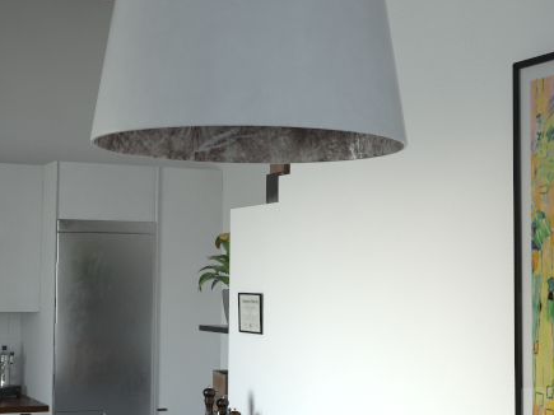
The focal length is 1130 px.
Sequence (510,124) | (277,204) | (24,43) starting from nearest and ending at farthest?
(510,124) < (277,204) < (24,43)

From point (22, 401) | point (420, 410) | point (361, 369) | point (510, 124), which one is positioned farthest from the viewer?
point (22, 401)

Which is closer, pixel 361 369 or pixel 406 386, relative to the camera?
pixel 406 386

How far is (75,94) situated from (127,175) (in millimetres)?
971

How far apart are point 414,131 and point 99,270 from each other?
3.31 m

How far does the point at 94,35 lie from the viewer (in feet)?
25.0

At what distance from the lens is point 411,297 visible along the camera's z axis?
3.87m

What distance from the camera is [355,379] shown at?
4.20 meters

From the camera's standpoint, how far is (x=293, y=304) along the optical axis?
4.70m

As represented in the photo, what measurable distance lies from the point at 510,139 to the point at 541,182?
239mm

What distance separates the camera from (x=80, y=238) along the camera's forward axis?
672cm

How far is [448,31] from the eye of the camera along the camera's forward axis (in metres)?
3.73

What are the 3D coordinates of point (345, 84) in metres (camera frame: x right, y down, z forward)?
(0.14, -0.24, 2.24)

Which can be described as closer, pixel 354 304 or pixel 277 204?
pixel 354 304

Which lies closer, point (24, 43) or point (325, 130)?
point (325, 130)

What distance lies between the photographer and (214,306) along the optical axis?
709 cm

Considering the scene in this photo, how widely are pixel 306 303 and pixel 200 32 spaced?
2.51 m

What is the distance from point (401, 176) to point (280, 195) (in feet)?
3.26

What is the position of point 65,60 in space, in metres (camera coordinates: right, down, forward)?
(-1.41, -0.98, 7.54)

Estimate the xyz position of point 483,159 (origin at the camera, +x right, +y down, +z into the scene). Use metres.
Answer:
(0.64, -0.15, 3.53)

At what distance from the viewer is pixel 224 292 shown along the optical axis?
5.63 meters

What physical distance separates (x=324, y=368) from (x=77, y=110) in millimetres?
3701

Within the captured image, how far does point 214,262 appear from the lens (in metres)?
7.11
